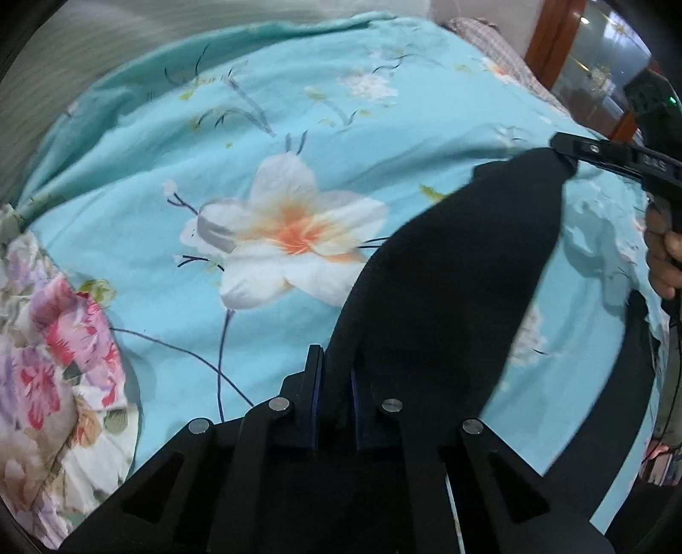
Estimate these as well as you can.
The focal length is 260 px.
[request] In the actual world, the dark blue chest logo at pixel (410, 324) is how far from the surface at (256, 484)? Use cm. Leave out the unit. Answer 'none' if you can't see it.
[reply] none
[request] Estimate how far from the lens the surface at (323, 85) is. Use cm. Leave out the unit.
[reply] 20.6
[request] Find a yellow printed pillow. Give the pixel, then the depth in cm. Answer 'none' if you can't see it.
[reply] none
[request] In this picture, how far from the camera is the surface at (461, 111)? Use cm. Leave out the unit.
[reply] 21.5
